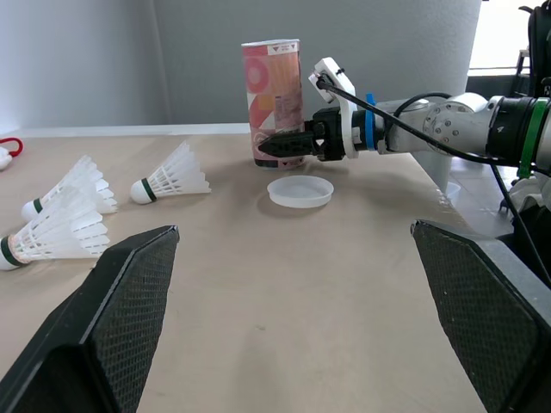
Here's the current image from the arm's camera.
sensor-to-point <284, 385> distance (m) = 0.17
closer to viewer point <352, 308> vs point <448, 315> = point <448, 315>
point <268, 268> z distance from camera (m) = 0.26
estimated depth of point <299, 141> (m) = 0.40
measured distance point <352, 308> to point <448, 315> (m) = 0.14
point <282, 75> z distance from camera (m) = 0.41
